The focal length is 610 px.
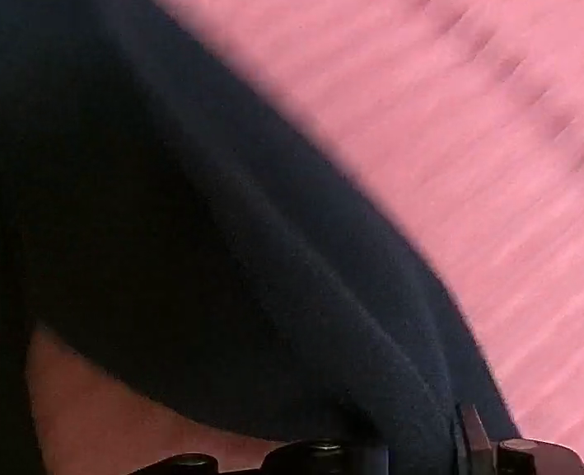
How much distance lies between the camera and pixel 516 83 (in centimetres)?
30.4

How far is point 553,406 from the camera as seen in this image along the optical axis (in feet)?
0.81

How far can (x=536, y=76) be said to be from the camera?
306 mm

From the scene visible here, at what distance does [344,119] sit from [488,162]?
0.07 meters

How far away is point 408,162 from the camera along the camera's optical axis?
0.948ft

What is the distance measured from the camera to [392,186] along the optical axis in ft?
0.93

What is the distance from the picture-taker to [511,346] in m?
0.26

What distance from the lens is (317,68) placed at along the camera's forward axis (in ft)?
1.01

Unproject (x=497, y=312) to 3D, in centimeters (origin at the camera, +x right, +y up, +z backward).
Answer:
(9.1, -3.4, -26.3)

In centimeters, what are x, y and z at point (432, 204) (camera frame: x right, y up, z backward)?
(6.5, 1.5, -28.1)

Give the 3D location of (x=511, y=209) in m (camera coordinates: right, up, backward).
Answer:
(0.104, 0.014, -0.280)

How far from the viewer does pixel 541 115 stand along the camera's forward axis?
0.30 metres

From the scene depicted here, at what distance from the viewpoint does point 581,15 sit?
12.65 inches
